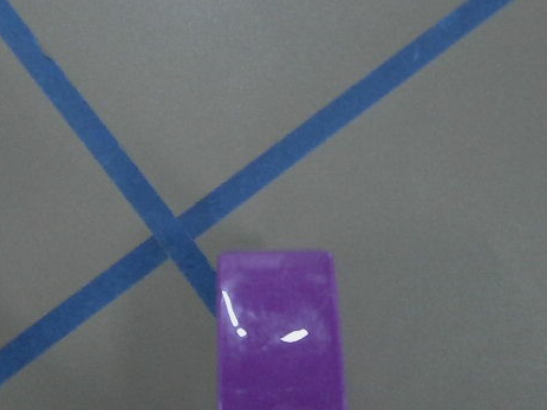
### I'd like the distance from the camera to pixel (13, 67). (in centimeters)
~19.2cm.

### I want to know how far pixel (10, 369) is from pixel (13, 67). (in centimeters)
~10.6cm.

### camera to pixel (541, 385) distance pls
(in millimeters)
~192mm.

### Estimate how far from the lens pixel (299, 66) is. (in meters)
~0.197m.

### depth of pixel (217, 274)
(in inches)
~5.9in.

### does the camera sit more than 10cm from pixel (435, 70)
Yes.

